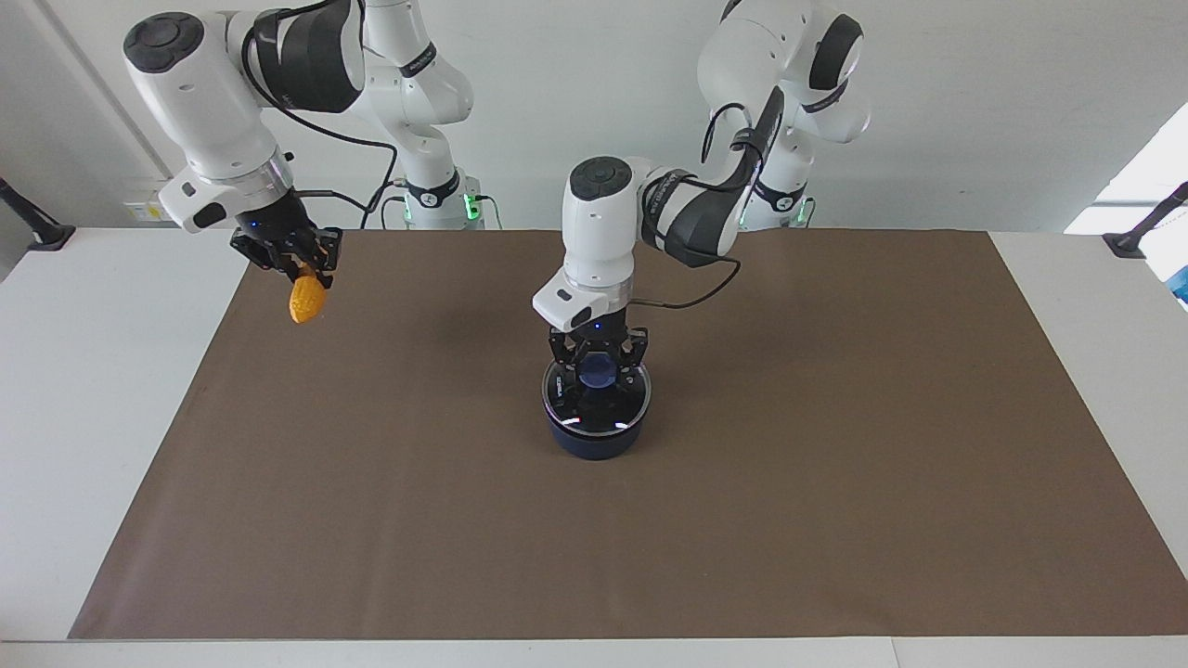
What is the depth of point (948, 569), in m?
0.84
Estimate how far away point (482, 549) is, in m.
0.84
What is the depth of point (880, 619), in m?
0.79
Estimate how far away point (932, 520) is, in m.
0.88
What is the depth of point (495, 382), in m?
1.01
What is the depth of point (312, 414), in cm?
97.2
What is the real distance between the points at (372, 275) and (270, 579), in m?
0.58
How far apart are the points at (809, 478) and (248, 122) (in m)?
0.89
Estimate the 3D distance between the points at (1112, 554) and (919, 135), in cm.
138.4
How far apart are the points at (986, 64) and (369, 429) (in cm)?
187.0
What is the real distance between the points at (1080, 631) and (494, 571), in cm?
82.5
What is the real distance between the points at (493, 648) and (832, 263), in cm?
95.2
